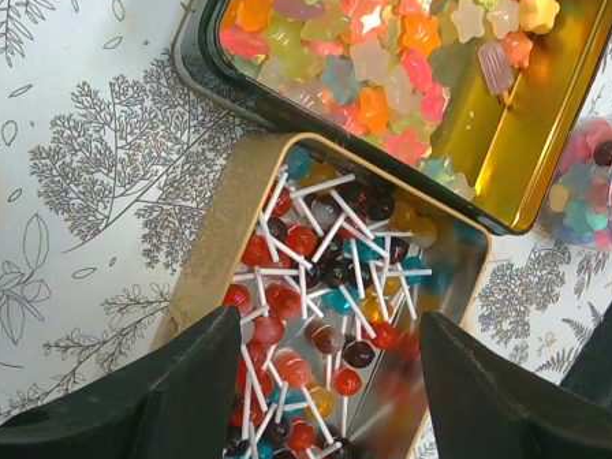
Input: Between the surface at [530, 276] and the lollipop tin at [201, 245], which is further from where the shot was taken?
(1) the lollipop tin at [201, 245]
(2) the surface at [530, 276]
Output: 2
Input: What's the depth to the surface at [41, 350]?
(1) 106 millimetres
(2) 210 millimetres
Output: 2
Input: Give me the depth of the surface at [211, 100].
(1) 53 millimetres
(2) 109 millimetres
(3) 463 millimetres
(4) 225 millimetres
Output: 4
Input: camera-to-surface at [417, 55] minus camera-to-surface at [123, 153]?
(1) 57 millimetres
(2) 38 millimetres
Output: 2
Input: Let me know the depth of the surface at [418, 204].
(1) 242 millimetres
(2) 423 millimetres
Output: 1
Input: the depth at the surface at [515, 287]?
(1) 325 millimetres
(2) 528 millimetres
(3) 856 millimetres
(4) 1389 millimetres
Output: 1
